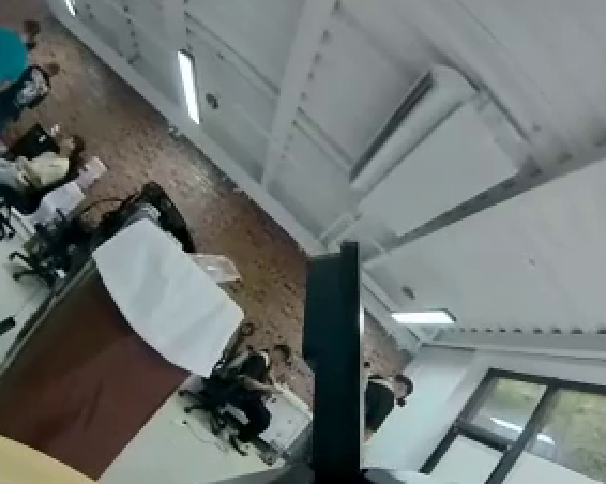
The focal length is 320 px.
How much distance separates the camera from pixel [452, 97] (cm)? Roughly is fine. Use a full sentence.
Pixel [452, 97] has a depth from the camera of 166 cm.
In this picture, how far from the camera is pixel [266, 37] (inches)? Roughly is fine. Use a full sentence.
From the lens, pixel [266, 37] is about 111 in away.
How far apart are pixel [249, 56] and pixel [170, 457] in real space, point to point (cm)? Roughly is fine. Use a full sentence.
The actual distance between pixel [249, 56] and pixel [170, 457] is close to 377 cm.
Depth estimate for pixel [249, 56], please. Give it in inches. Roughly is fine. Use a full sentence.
In this image, the depth of pixel [249, 56] is roughly 125 in.
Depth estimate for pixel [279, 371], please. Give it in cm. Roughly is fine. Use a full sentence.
The camera sees pixel [279, 371] at a depth of 400 cm.
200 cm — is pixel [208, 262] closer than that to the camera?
Yes.
